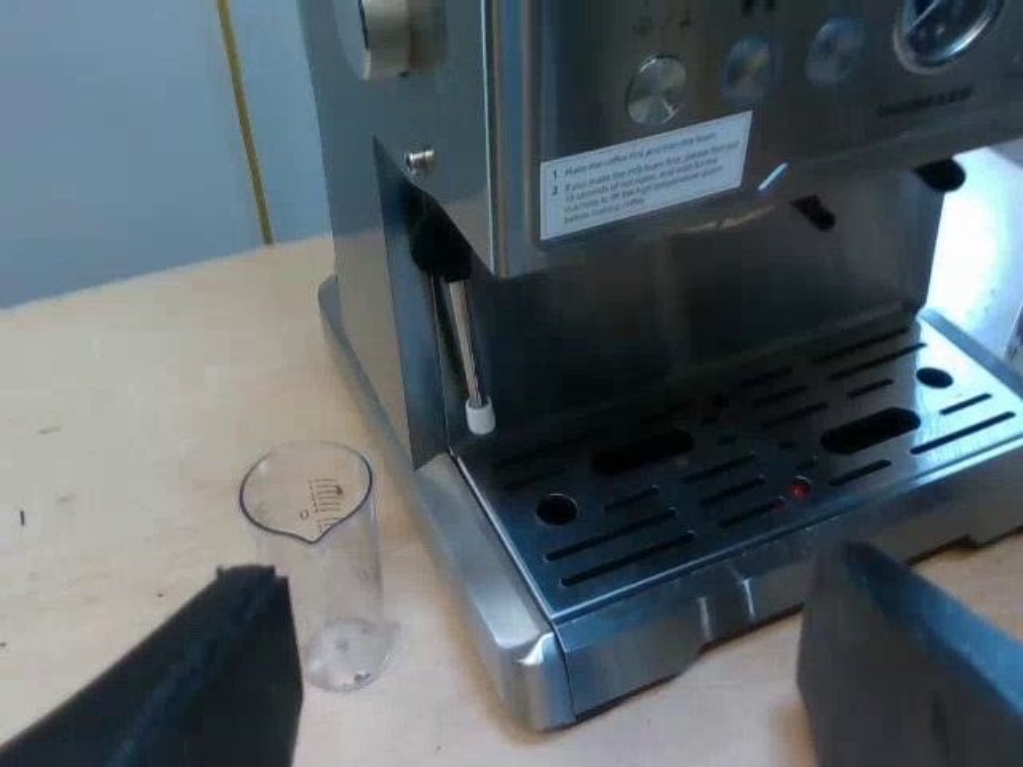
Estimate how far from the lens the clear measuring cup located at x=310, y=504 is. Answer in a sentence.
I'd say 421 millimeters.

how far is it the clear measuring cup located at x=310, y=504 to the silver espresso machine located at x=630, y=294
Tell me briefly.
Looks like 181 millimeters.

